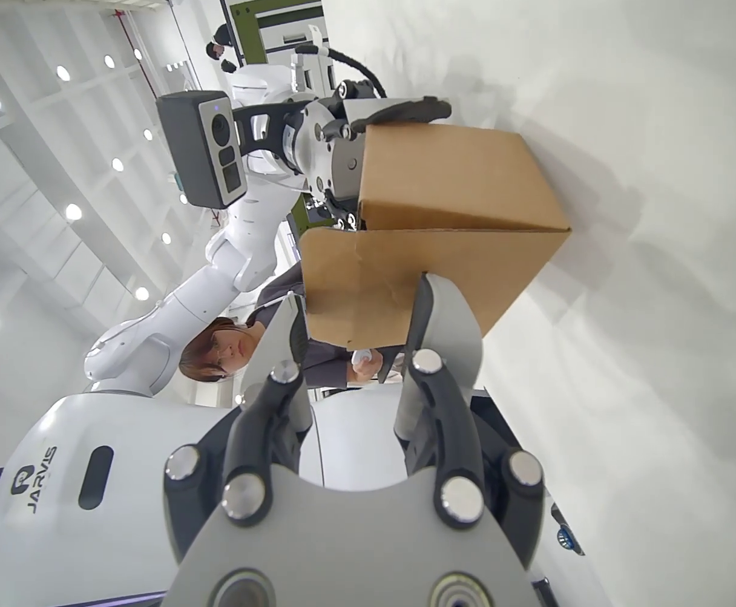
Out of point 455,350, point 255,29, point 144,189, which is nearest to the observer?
point 455,350

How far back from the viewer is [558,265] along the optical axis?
0.498ft

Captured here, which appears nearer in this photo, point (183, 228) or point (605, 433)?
point (605, 433)

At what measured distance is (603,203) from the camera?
114 millimetres

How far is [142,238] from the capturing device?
540.5 centimetres

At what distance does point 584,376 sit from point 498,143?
13.5 centimetres

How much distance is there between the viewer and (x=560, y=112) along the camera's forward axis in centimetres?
12.0

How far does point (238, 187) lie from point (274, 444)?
7.38 inches

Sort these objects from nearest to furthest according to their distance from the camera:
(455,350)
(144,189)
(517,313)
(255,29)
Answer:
(455,350)
(517,313)
(255,29)
(144,189)

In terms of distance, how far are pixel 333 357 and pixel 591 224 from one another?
2.926 feet

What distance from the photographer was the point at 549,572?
1.464 meters

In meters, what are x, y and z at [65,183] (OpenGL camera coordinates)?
(-4.751, 1.883, -4.064)

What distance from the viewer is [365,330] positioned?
14.2 centimetres

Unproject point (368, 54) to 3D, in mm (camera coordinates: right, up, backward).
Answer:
(-1, 294, -320)

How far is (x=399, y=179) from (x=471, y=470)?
10.6 centimetres

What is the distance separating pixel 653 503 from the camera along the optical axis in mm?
129

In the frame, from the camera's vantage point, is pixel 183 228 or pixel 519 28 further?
pixel 183 228

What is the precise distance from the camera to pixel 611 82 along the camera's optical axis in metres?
0.094

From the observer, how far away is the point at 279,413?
75 millimetres

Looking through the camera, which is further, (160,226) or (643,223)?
(160,226)

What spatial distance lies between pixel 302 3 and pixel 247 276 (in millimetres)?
712

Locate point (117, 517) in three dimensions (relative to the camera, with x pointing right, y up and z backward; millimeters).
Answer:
(-276, -238, -292)

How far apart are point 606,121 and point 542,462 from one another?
0.242 m
